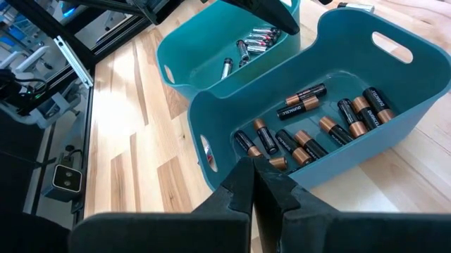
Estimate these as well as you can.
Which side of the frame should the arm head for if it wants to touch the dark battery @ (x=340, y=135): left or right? right
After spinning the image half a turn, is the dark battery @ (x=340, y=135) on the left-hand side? yes
